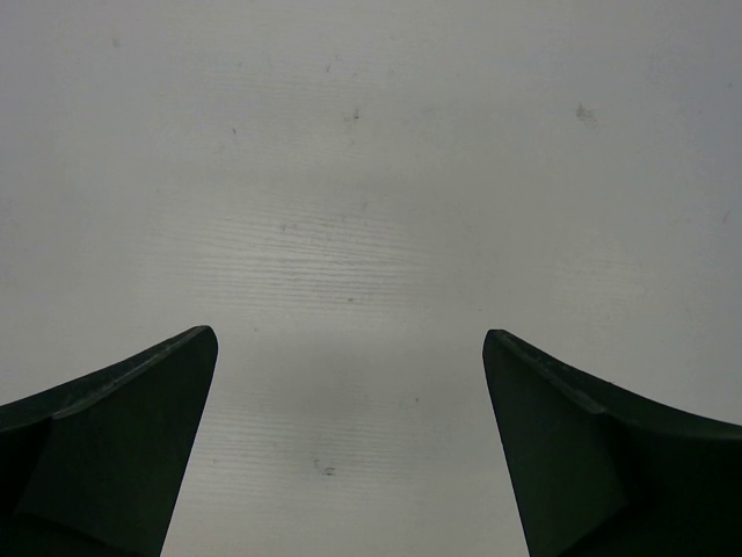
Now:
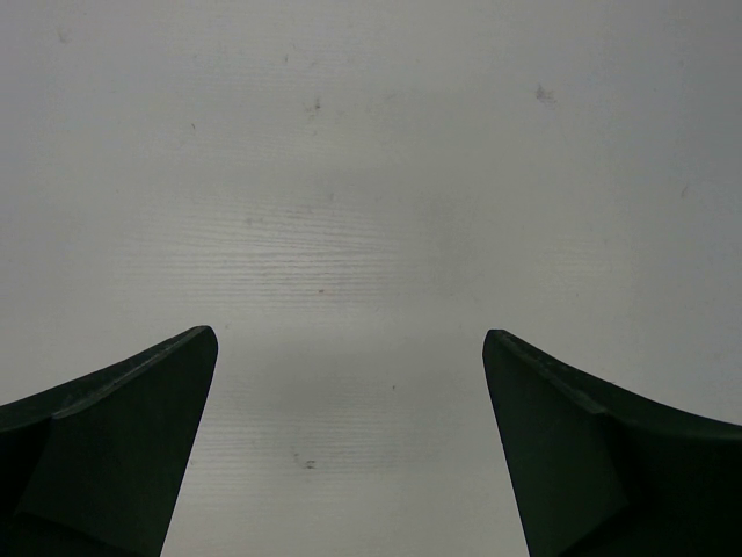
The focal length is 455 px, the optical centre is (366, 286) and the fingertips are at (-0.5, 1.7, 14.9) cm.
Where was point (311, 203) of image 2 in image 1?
[345, 212]
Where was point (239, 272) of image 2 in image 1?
[270, 276]
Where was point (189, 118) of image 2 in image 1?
[230, 124]
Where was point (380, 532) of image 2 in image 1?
[396, 543]
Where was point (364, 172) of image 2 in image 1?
[399, 183]
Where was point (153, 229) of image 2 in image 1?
[189, 230]
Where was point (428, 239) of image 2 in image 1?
[459, 253]
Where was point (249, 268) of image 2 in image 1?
[281, 273]
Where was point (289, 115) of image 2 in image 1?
[328, 124]
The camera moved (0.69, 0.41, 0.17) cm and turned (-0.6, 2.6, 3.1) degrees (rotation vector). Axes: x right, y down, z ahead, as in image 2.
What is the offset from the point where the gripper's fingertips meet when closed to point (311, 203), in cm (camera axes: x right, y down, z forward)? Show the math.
Match in image 1: (345, 212)
Lens distortion: small
Corrected for the turn = (345, 212) rotated by (0.6, -2.6, -3.1) degrees = (320, 209)
Parallax in x = 320 - 311 = 9 px, too small to triangulate
Depth ≈ 34.8 cm
Right of the camera = (x - centre x) · depth / focal length = (311 - 366) · 34.8 / 455 = -4.2 cm
Down from the camera = (y - centre y) · depth / focal length = (203 - 286) · 34.8 / 455 = -6.3 cm
From the fingertips = (right, down, depth) - fingertips = (-4.2, -6.3, 34.8) - (-0.5, 1.7, 14.9) = (-3.7, -8.0, 19.9) cm
Would closing now pinch that exact spot? no
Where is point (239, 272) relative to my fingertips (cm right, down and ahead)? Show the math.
Match in image 1: (270, 276)
Lens distortion: small
Corrected for the turn = (270, 276) rotated by (0.6, -2.6, -3.1) degrees = (248, 277)
Parallax in x = 248 - 239 = 9 px, too small to triangulate
Depth ≈ 33.8 cm
Right of the camera = (x - centre x) · depth / focal length = (239 - 366) · 33.8 / 455 = -9.4 cm
Down from the camera = (y - centre y) · depth / focal length = (272 - 286) · 33.8 / 455 = -1.0 cm
From the fingertips = (right, down, depth) - fingertips = (-9.4, -1.0, 33.8) - (-0.5, 1.7, 14.9) = (-8.9, -2.7, 18.9) cm
Would closing now pinch that exact spot? no
